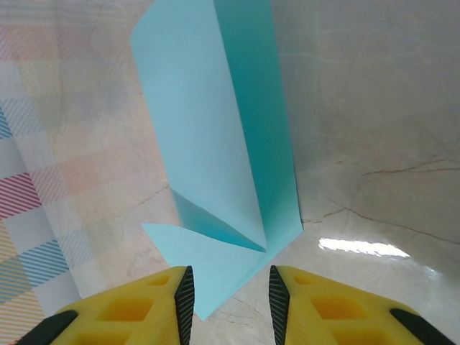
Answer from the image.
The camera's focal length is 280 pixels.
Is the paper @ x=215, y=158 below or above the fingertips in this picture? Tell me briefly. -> The paper @ x=215, y=158 appears above the fingertips in the picture.
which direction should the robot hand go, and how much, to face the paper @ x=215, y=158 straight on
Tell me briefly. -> 0.006 m left and 0.023 m up.
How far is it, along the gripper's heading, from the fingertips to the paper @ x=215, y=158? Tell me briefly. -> 0.047 m more.
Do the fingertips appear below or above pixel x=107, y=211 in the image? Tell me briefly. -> The fingertips appear below pixel x=107, y=211 in the image.
